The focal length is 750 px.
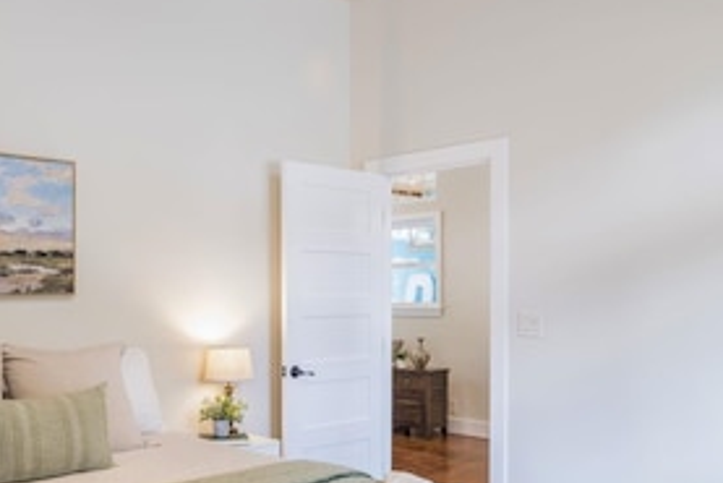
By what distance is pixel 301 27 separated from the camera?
4391 mm

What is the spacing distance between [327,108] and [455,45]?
2.71ft

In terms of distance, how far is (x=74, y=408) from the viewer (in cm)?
246

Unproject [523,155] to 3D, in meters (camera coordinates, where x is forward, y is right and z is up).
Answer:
(3.85, 0.78, 0.41)

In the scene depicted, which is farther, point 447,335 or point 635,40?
point 447,335

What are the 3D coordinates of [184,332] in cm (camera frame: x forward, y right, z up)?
(367, -91, -47)

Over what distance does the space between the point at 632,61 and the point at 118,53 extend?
7.67ft

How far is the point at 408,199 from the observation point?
24.5 ft

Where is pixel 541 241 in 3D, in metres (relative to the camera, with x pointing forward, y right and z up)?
(3.76, 0.86, -0.02)

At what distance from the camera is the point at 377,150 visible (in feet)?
14.7

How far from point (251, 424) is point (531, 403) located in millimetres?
1463

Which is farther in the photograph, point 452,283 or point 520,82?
point 452,283

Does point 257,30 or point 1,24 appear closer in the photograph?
point 1,24

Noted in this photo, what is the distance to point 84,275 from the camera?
3290 mm

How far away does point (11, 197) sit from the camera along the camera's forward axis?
3034 millimetres

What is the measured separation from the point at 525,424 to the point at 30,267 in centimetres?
246

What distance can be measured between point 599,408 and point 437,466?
217cm

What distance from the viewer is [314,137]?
4.43m

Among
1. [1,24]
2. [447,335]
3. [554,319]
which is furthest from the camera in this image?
[447,335]

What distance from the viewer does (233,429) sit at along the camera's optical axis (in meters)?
3.56

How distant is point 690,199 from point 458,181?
12.8 ft

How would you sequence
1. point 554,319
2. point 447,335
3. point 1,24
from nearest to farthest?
1. point 1,24
2. point 554,319
3. point 447,335

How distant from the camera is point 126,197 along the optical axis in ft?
11.4
